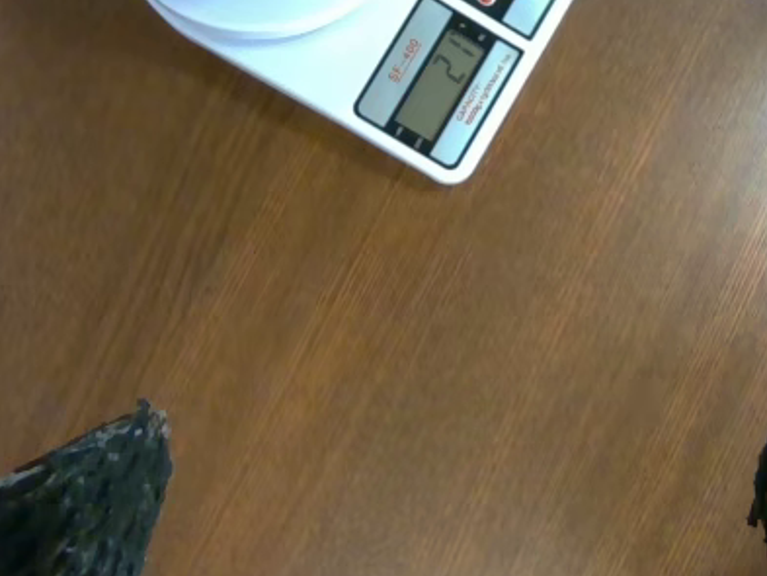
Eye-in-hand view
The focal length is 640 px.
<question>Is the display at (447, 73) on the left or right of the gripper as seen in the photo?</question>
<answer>For the display at (447, 73), it's left.</answer>
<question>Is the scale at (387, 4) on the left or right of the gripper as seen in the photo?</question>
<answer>For the scale at (387, 4), it's left.</answer>
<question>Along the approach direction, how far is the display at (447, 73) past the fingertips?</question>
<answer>Roughly 0.231 meters ahead of the tips.</answer>
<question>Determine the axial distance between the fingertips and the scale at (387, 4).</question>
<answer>Around 0.243 meters forward.</answer>
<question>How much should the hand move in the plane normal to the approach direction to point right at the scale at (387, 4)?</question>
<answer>Shift 0.040 meters left and 0.037 meters up.</answer>
